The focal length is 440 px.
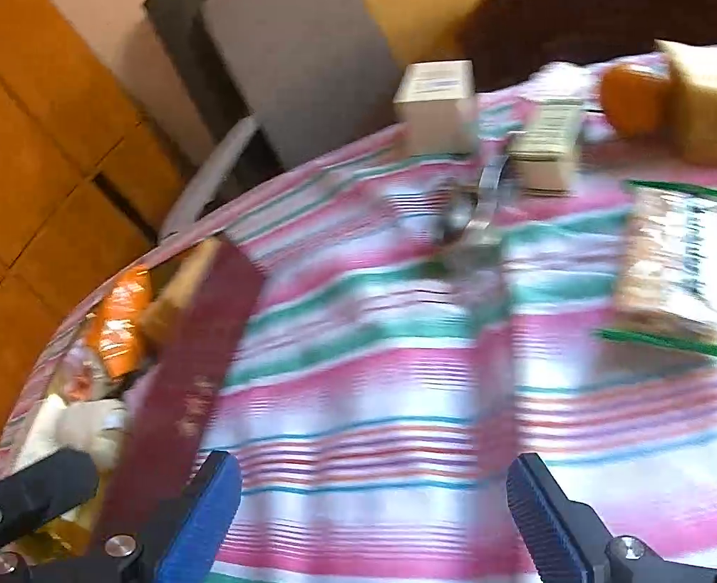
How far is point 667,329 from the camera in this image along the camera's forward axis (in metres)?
0.134

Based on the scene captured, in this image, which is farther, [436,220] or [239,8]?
[239,8]

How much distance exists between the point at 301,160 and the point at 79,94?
79.2 cm

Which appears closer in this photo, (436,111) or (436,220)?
(436,220)

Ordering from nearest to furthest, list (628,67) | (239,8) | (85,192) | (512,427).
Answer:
(512,427) → (628,67) → (239,8) → (85,192)

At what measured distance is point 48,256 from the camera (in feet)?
2.985

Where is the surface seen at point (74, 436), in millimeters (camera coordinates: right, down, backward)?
(-228, 108, -282)

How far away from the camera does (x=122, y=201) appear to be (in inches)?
45.68

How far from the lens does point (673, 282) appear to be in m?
0.140

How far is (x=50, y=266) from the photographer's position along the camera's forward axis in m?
0.908

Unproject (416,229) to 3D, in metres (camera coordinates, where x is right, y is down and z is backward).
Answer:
(0.037, -0.040, -0.278)

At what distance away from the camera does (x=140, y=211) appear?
1.211 metres

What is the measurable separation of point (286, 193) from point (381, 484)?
1.115 ft

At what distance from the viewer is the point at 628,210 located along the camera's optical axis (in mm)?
200

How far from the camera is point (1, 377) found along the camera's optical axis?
722mm

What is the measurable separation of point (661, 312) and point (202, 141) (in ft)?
4.917

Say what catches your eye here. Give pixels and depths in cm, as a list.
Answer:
- snack packet (670, 265): 14.6 cm

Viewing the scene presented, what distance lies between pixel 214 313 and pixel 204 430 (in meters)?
0.079
